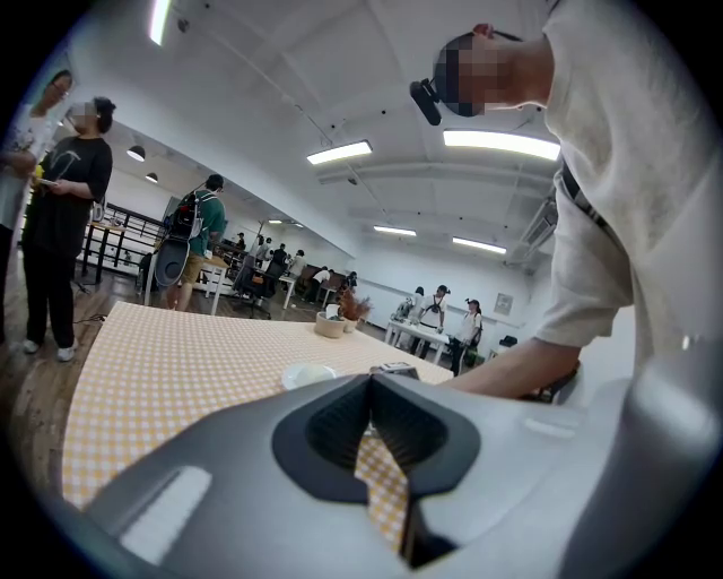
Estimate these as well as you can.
How far does the camera sit from point (441, 258)? A rough figure will do. -> 16 ft.
Estimate the distance that separates point (441, 258) and point (430, 135). A rough figure will do. -> 12 ft.
At what distance from the camera does point (430, 135) appear? A rough figure will do. -> 6 ft.
Say the depth of point (287, 158). A rough figure will do. -> 10 ft.
Can you tell if point (323, 219) is closer to the camera than point (307, 181)? Answer yes or no. -> No.
Which object, point (392, 354) or point (367, 196), has more distance to the camera? -> Point (367, 196).
Can you estimate how far point (367, 196) is from point (307, 181)? A rough figure will do. -> 5 ft.
